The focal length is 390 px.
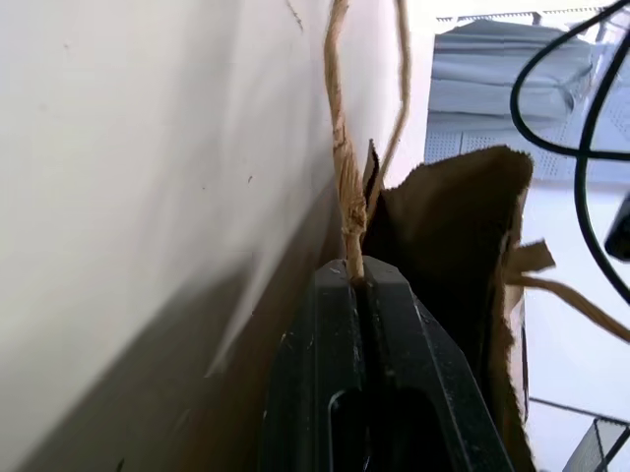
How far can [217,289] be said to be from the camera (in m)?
0.092

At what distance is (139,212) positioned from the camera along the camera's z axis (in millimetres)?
67

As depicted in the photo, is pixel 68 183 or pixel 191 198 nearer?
pixel 68 183

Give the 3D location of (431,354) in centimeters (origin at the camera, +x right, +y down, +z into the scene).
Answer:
(2.0, 2.0, 6.4)

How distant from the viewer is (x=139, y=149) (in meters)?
0.065

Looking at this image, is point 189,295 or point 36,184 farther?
point 189,295

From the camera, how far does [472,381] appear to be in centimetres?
6.3

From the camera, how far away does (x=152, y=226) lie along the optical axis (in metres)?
0.070

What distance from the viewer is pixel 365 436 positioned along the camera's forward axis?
2.43 inches

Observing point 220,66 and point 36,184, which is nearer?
point 36,184

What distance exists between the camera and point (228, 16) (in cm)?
8.3

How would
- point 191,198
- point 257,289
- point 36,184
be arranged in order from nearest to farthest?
1. point 36,184
2. point 191,198
3. point 257,289

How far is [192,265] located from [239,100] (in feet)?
0.130

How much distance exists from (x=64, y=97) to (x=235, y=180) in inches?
1.72

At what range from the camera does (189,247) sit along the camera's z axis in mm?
80

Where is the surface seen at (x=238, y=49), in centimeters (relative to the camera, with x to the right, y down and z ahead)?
(-1.6, -4.2, 8.7)

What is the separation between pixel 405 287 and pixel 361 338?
0.58 inches

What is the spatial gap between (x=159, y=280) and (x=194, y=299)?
0.041ft

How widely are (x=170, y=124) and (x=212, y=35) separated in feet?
0.073

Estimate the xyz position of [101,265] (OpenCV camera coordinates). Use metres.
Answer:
(-0.033, 0.005, 0.062)

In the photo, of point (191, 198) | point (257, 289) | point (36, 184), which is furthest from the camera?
point (257, 289)

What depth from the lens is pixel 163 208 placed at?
2.83 inches
